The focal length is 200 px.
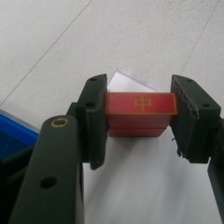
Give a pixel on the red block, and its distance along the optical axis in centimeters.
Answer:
(141, 110), 10.1 centimeters

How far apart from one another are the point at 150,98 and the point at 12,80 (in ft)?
0.311

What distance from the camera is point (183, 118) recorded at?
3.69 inches

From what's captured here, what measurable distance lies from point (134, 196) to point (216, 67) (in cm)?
10.9

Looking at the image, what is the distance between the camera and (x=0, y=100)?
13.5 cm

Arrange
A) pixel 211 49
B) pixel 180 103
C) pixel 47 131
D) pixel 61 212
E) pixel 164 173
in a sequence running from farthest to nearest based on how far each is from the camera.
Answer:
pixel 211 49 → pixel 164 173 → pixel 180 103 → pixel 47 131 → pixel 61 212

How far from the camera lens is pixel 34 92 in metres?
0.137

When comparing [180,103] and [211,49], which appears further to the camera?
[211,49]

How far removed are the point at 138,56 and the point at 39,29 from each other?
7.7 cm

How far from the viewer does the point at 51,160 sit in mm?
61

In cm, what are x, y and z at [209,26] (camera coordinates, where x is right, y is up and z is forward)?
(8.0, 7.0, 16.1)

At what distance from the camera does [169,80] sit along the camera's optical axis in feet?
0.465

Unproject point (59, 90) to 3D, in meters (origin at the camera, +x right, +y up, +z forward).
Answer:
(-0.035, 0.015, 0.138)

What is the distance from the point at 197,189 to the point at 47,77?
120mm

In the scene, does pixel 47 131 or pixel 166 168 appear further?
pixel 166 168

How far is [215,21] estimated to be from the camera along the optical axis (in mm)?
163

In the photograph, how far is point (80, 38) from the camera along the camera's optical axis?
0.502 feet

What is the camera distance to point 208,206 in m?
0.113
